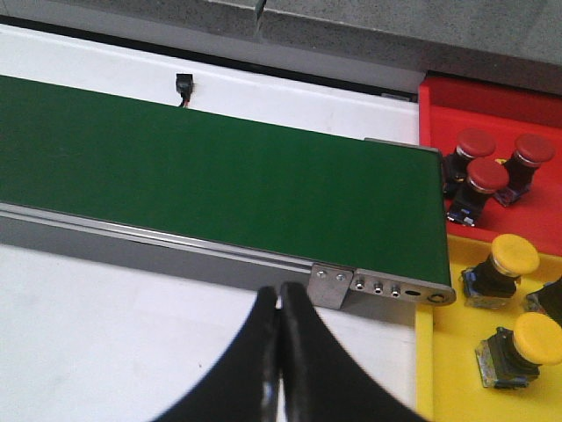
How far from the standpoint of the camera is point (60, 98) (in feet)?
1.431

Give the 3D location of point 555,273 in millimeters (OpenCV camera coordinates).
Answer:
(265, 70, 417)

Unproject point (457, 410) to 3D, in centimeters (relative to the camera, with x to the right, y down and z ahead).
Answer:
(14.2, 16.6, 34.6)

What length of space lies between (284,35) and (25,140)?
0.317m

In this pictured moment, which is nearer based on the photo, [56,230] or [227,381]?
[227,381]

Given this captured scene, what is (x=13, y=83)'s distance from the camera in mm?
446

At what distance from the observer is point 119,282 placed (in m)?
0.395

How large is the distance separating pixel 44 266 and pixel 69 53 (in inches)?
13.20

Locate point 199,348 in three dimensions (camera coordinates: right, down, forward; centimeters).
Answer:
(-6.6, 12.4, 36.4)

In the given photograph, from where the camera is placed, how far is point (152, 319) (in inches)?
14.82

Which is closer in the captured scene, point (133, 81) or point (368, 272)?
point (368, 272)

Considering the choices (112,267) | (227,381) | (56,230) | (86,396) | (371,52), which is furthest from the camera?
(371,52)

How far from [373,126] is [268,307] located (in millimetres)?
485

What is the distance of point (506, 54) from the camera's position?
503 mm

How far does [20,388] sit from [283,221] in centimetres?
24.0

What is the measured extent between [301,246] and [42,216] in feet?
0.697

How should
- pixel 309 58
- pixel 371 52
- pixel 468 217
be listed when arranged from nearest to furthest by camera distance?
pixel 468 217 → pixel 371 52 → pixel 309 58

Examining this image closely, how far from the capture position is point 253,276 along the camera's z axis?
1.227ft

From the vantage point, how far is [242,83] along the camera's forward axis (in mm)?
586

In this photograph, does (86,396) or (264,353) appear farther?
(86,396)

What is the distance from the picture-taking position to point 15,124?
1.357 feet

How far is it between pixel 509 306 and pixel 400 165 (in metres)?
0.164

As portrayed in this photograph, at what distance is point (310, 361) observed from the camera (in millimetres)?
76
